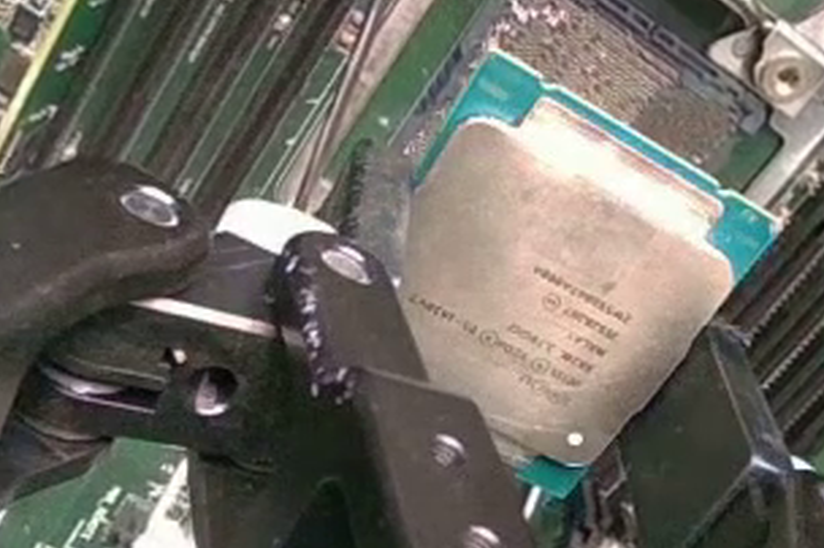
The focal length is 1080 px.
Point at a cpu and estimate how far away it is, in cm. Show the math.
Pixel: (575, 280)
Opposite edges: (415, 187), (682, 358)
Span in pixels = sqrt((682 - 415)^2 + (358 - 187)^2) = 317 px
Physical span: about 4.3 cm
Distance from the camera = focal length * physical span / span in pixels = 1080 * 4.3 / 317 = 14.6 cm
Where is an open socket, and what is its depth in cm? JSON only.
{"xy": [646, 74], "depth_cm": 18.4}
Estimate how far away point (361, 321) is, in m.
0.10
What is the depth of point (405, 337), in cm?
10.5
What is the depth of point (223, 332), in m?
0.10
